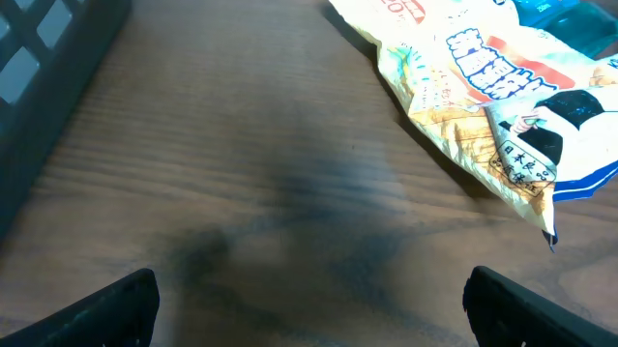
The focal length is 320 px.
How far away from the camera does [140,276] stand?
0.088 m

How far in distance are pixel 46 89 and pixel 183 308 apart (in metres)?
0.136

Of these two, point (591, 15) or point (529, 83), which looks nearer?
point (529, 83)

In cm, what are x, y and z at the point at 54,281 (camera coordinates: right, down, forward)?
(-12.2, 5.2, 15.0)

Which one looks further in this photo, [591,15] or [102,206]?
[591,15]

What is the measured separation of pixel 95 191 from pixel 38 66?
0.068 meters

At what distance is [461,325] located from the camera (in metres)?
0.157

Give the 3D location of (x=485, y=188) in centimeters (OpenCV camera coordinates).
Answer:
(11.0, 1.0, 19.3)

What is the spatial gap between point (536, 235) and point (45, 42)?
0.946 feet

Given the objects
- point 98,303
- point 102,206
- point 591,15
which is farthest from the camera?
point 591,15

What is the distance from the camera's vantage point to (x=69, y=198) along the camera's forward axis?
16.8 cm

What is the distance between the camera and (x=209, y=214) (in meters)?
0.171

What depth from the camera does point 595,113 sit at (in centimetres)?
14.3

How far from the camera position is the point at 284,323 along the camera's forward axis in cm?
15.1

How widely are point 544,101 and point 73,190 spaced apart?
0.248m

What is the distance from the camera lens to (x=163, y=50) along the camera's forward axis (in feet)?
0.717

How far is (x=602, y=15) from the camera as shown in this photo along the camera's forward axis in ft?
0.741

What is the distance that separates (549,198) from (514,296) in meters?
0.099

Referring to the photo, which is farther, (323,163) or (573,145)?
(323,163)

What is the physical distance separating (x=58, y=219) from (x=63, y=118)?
6.1 cm

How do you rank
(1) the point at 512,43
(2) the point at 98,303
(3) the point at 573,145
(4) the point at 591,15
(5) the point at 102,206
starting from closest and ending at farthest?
1. (2) the point at 98,303
2. (3) the point at 573,145
3. (5) the point at 102,206
4. (1) the point at 512,43
5. (4) the point at 591,15

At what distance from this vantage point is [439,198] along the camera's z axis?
187 millimetres

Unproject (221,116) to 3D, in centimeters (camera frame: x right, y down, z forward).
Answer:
(-5.5, -3.6, 19.9)
